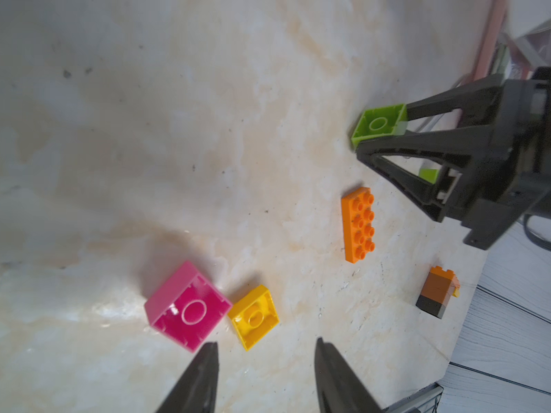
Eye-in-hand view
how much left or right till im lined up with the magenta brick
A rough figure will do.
Around 0.04 m to the left.
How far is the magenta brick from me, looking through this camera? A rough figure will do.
I'd say 0.12 m.
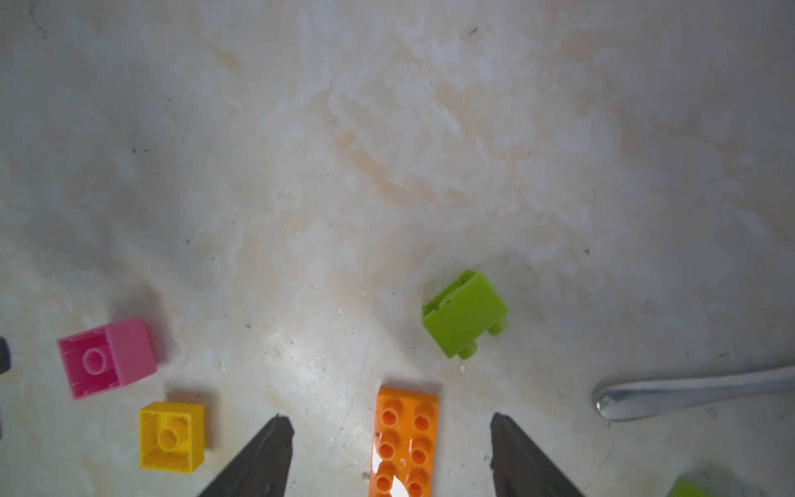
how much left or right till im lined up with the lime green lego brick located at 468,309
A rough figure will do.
Around 0.03 m to the right.
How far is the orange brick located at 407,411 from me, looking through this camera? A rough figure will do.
I'd say 0.14 m.
